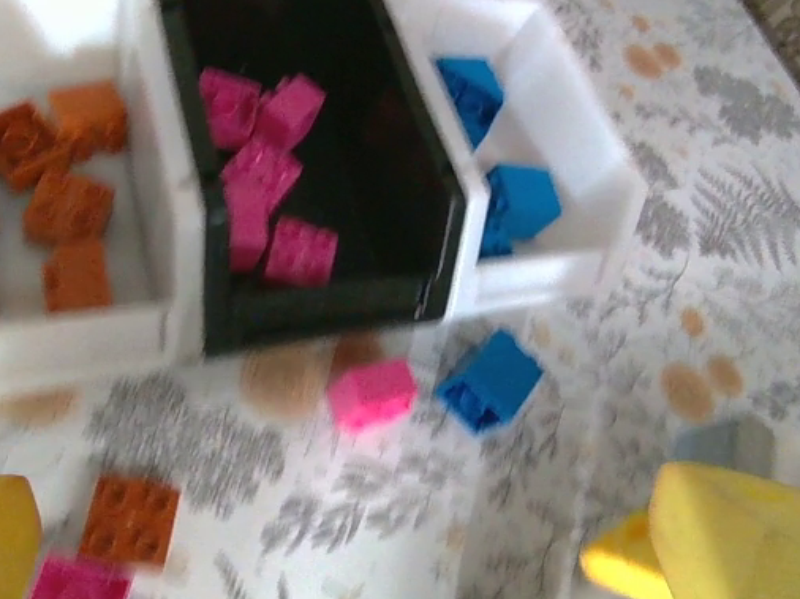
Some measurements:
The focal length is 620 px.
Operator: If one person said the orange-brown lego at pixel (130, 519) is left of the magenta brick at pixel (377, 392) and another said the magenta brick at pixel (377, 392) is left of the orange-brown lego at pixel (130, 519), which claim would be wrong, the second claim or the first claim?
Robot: the second claim
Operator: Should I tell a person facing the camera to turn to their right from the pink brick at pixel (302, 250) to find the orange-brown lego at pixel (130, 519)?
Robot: yes
